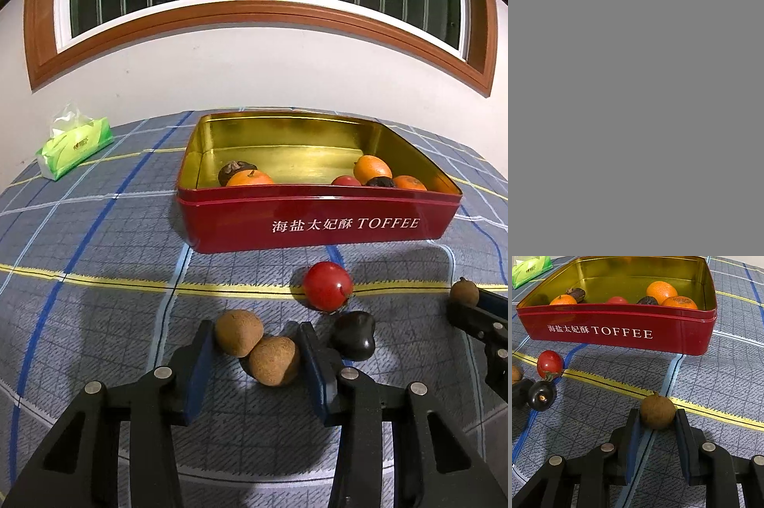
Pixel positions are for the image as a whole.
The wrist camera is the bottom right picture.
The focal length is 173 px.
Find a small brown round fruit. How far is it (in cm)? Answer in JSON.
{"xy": [657, 410], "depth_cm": 11.0}
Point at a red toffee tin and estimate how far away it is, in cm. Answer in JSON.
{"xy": [616, 333], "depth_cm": 15.8}
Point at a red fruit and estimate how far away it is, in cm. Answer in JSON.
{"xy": [550, 364], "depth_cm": 13.6}
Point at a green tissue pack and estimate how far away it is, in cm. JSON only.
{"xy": [530, 269], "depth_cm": 32.3}
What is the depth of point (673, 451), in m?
0.113
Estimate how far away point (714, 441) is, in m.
0.116
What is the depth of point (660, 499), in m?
0.092
